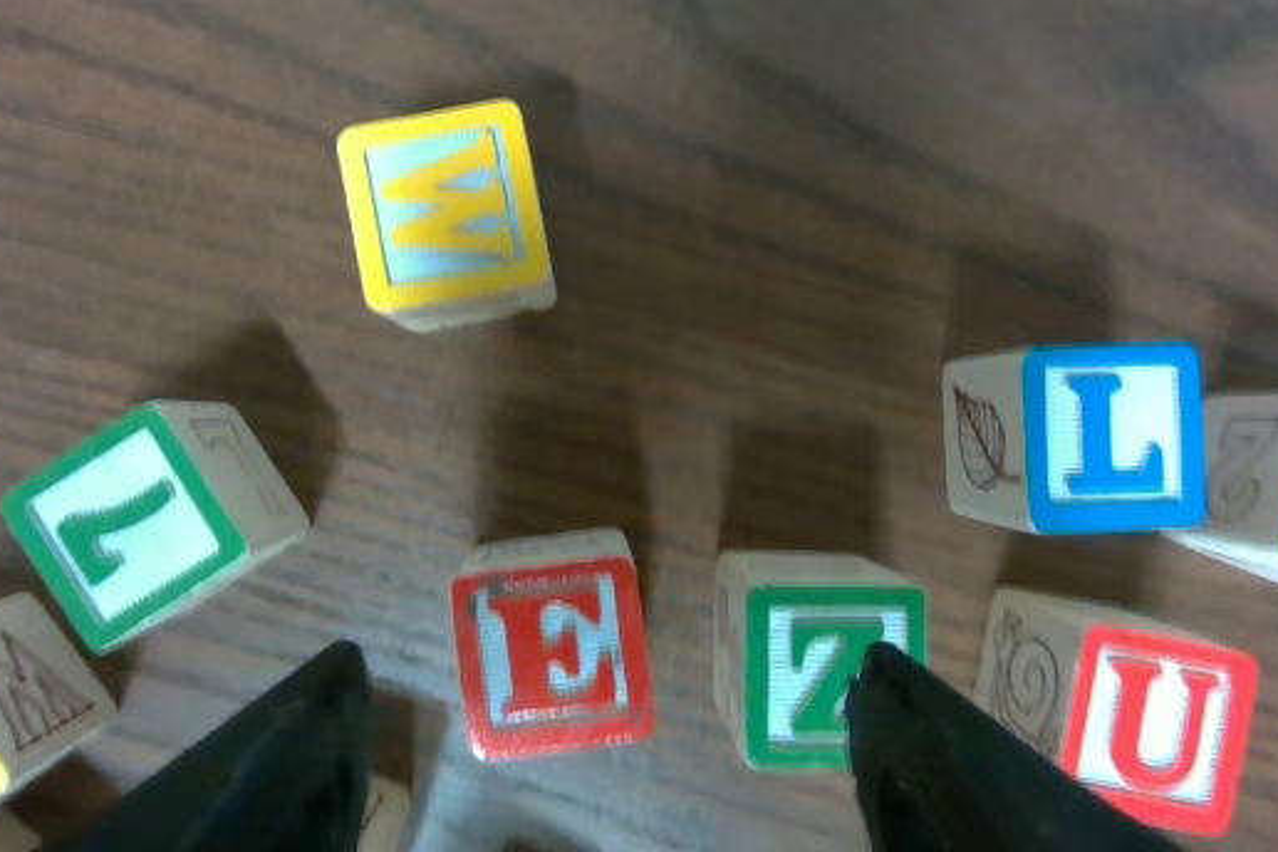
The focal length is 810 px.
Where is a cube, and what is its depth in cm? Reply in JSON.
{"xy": [551, 627], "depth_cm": 12.7}
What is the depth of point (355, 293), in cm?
15.8
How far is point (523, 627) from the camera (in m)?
0.127
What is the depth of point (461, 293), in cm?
12.8
